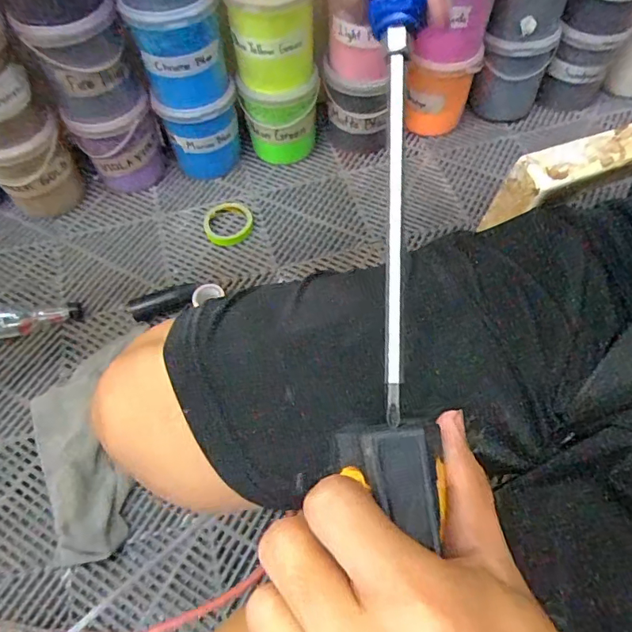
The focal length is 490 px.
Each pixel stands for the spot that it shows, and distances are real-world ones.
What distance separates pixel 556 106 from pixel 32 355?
1.20 metres

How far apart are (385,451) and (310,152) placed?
971 millimetres

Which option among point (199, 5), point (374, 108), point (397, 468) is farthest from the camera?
point (374, 108)

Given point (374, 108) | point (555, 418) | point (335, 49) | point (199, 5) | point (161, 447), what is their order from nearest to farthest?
1. point (161, 447)
2. point (555, 418)
3. point (199, 5)
4. point (335, 49)
5. point (374, 108)

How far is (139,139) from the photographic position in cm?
92.6

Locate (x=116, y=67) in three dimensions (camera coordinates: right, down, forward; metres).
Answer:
(-0.333, -0.415, 0.812)

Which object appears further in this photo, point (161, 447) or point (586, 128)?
point (586, 128)

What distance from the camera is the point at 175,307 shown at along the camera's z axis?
2.858 feet

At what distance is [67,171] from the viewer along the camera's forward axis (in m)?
0.94

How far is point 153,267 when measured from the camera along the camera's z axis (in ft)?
3.00

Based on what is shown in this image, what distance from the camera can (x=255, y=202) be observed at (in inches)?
39.30

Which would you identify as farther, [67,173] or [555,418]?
[67,173]

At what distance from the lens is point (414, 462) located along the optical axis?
0.17 meters

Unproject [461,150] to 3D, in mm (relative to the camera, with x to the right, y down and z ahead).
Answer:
(313, -356, 1046)

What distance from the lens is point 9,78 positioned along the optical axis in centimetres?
76.9

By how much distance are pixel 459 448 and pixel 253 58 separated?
2.872 feet

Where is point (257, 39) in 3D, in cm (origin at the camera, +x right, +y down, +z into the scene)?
(-10.1, -48.1, 84.3)

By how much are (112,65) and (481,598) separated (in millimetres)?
920

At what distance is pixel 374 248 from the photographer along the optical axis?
3.027ft

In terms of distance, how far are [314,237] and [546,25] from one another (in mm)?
598

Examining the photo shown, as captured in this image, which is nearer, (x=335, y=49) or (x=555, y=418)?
(x=555, y=418)

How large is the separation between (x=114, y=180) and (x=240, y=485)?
0.92 metres

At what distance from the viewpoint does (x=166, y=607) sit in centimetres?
64.5
